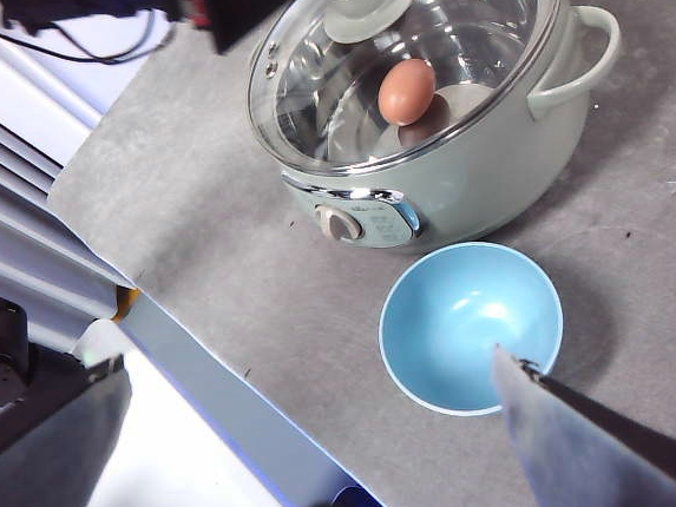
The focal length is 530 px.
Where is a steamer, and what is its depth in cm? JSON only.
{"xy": [450, 150], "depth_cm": 32.8}
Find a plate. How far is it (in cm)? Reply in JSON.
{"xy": [472, 327], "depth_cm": 39.5}
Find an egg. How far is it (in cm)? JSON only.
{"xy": [408, 91], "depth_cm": 42.7}
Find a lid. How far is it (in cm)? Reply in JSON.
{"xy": [402, 67], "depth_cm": 43.3}
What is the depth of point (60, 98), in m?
1.421
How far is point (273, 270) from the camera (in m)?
0.533
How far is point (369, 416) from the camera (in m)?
0.414
